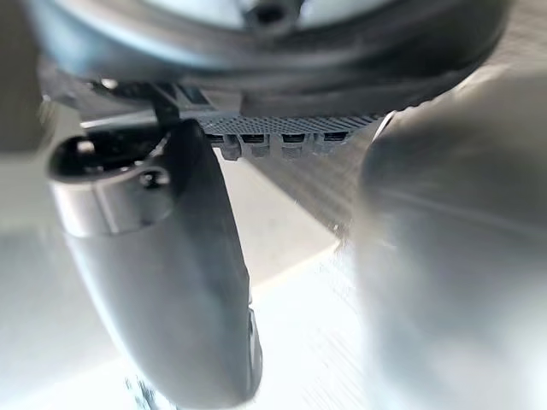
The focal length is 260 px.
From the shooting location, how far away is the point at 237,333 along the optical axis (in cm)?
6.0

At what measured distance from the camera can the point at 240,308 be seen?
6.2 cm

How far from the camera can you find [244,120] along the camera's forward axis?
6.7cm

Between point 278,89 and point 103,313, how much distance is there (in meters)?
0.060

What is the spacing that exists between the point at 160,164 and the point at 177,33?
0.076 ft

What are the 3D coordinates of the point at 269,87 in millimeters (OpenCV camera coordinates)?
(-1, -26, 55)

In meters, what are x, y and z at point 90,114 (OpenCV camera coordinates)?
(-0.039, -0.020, 0.053)

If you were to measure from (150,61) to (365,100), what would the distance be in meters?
0.045

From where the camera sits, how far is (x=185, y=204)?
0.162ft

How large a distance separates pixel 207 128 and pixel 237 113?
12 mm

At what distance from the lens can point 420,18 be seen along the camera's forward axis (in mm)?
47

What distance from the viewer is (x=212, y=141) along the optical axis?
0.085 m

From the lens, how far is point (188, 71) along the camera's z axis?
4.9 cm

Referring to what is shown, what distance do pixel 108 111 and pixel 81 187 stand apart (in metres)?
0.018

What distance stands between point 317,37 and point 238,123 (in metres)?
0.029

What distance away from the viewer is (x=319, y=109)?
2.43 inches

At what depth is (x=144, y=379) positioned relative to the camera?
5.8 cm

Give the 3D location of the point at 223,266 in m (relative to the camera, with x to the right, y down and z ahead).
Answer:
(-0.012, 0.013, 0.057)
